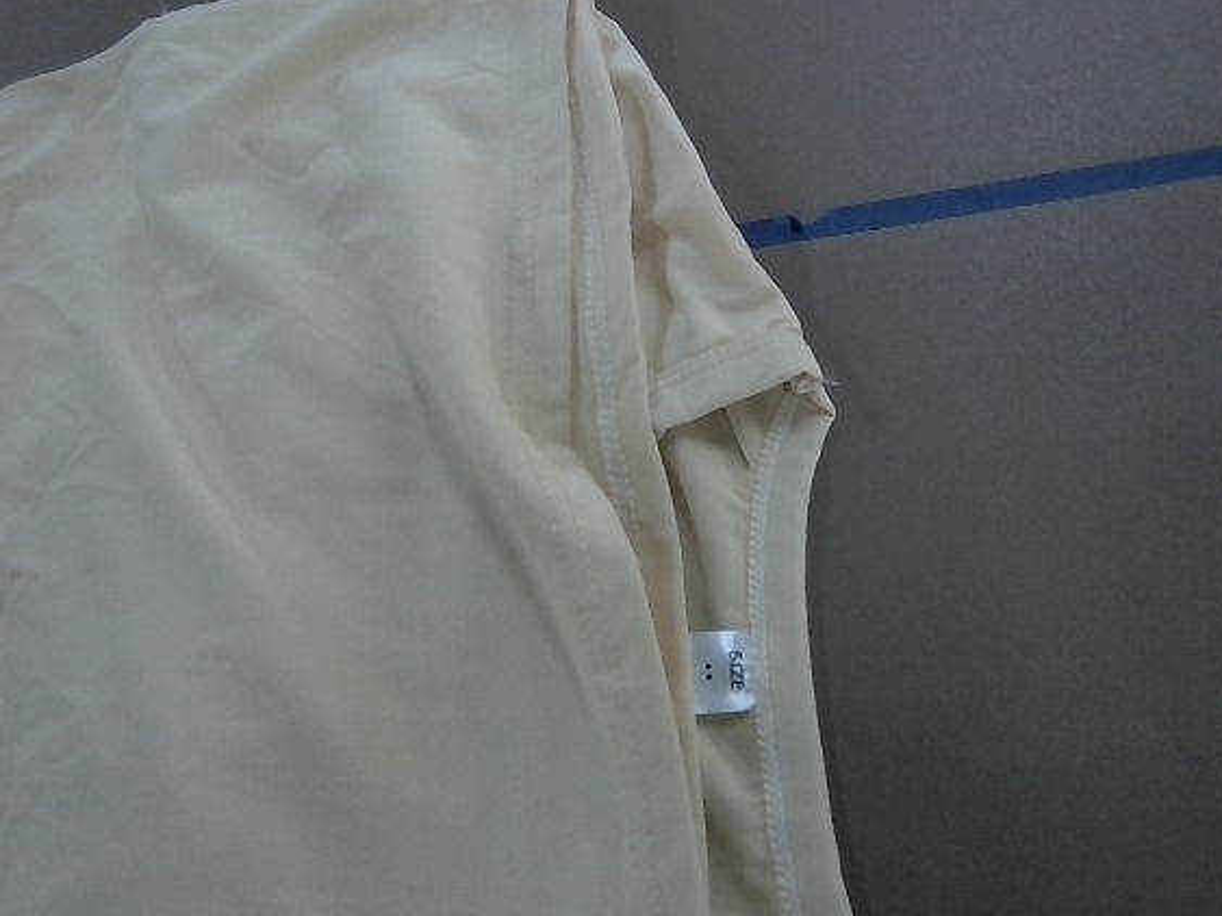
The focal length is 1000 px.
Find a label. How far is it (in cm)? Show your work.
Position in the image: (721, 654)
Edges: (720, 632), (726, 712)
Size in the image = √((726 - 720)² + (712 - 632)²) = 80 px
True size ≈ 2.0 cm
Distance from the camera = focal length · true size / size in the image = 1000 · 2.0 / 80 = 25.0 cm
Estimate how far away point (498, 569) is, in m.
0.286
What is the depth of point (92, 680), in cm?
29.1
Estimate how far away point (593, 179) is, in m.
0.329
